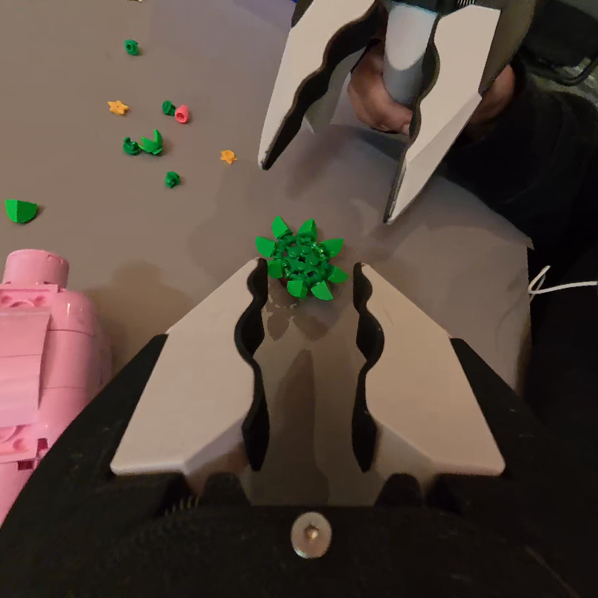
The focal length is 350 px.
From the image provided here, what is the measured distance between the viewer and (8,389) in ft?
0.292

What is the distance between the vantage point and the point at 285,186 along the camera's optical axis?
0.225m

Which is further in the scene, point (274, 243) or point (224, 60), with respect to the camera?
point (224, 60)

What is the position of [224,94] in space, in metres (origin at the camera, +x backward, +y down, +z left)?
(-0.245, -0.143, 0.051)

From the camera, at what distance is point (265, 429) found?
0.072 m

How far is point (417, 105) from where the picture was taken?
145mm

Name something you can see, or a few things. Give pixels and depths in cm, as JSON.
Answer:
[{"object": "table", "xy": [145, 146], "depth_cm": 19.4}, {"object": "green leafy rosette", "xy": [301, 260], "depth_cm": 18.0}]

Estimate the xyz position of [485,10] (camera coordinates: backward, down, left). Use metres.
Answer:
(-0.147, -0.126, -0.082)

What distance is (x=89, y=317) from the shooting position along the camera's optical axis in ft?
0.355

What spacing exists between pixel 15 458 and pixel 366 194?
0.755 ft

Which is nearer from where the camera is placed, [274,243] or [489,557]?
[489,557]

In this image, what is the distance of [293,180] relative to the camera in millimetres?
230

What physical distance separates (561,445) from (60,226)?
0.274m

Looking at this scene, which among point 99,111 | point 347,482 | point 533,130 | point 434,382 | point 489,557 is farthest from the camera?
point 533,130

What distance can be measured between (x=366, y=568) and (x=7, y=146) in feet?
0.738

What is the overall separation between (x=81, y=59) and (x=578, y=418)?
0.352 m

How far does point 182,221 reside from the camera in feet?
0.616

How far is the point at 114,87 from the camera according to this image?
0.705ft
